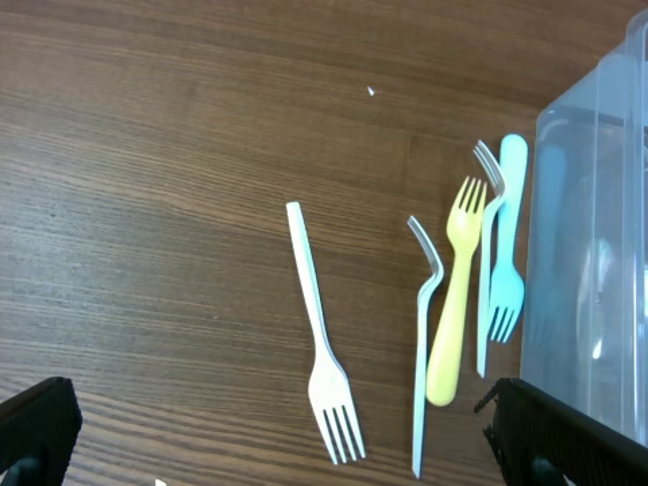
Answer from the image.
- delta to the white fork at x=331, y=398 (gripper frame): 2.8 cm right, 13.8 cm down and 13.6 cm forward
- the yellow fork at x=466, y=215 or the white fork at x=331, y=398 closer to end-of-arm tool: the white fork
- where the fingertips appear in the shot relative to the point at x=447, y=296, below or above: below
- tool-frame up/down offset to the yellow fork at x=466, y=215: 4.8 cm down
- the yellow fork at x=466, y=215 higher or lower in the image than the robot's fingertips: higher
